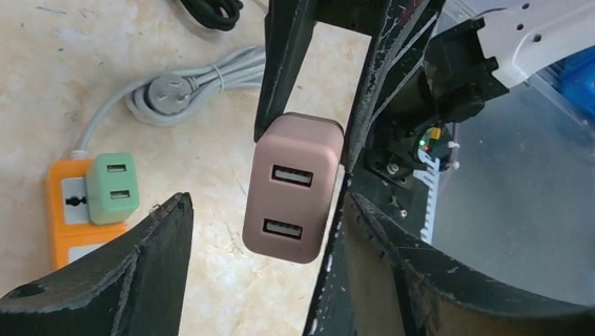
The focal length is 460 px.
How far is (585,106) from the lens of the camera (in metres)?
0.87

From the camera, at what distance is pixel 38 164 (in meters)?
0.34

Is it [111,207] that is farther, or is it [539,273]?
[539,273]

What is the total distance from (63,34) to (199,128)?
0.14m

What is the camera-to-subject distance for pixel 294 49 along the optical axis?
17.2 centimetres

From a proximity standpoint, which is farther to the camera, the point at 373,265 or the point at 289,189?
the point at 289,189

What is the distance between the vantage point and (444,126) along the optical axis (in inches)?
24.90

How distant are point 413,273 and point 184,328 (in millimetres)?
317

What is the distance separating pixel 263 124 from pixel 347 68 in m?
0.42

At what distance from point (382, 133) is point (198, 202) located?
0.25 metres

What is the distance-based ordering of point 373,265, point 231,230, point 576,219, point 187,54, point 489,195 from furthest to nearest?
1. point 576,219
2. point 489,195
3. point 187,54
4. point 231,230
5. point 373,265

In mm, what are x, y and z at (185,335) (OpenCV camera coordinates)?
(-89, 133, 361)

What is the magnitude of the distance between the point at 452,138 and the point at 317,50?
225 millimetres

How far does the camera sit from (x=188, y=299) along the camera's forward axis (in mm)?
371

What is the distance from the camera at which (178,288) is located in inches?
4.80

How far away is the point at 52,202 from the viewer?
1.005 feet

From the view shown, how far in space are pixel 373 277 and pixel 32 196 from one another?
30.8cm

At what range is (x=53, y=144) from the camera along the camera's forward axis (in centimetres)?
34.5

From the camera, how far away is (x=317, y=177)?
5.41 inches

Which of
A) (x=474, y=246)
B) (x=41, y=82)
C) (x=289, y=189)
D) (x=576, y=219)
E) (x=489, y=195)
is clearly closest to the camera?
(x=289, y=189)

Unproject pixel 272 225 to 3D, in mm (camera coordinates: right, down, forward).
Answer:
(-8, 18, 145)

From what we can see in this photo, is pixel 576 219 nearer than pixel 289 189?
No

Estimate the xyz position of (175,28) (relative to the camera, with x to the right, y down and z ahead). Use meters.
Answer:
(-0.123, -0.140, 0.442)
